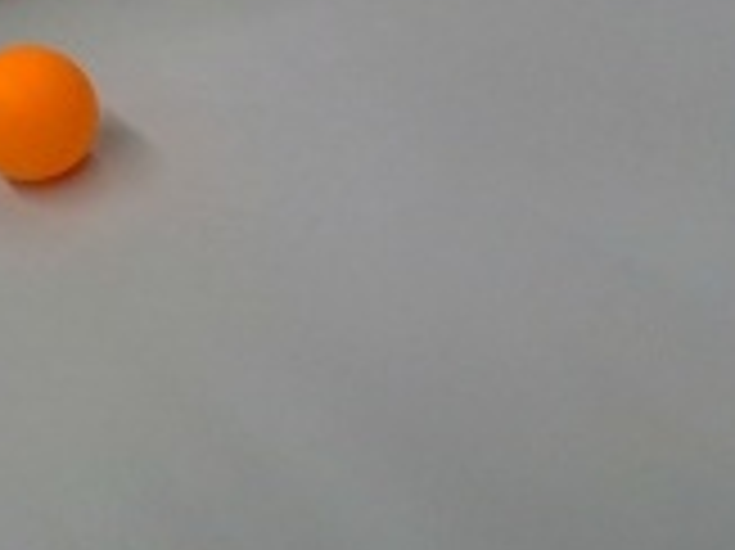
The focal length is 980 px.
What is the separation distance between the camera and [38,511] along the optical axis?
0.214 m

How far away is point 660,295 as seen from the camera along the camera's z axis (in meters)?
0.246

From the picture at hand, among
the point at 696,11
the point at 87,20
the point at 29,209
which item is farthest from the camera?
the point at 87,20

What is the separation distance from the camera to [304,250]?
0.875 ft

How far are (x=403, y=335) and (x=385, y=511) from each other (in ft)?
0.158

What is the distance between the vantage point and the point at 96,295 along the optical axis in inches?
10.23

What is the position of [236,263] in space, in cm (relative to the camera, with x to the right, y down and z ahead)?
(-3.5, -0.3, 26.5)

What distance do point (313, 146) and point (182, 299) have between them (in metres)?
0.070

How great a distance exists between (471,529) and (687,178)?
0.127m

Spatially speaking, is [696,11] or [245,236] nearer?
[245,236]

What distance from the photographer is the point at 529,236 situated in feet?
0.868

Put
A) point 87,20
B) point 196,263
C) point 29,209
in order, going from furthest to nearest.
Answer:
1. point 87,20
2. point 29,209
3. point 196,263

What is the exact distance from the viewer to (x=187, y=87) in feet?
1.076

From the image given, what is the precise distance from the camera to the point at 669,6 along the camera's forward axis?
0.344 metres

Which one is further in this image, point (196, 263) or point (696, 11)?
point (696, 11)

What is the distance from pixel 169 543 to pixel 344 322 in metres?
0.069

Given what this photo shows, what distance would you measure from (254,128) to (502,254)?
9.5 centimetres

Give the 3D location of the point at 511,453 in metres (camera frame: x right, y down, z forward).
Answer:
(0.031, 0.038, 0.217)

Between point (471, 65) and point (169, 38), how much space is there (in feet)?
0.370

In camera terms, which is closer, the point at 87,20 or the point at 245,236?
the point at 245,236

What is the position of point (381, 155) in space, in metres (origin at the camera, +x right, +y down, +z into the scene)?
(0.004, -0.036, 0.295)

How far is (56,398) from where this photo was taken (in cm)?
23.6

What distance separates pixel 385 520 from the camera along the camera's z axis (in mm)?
207
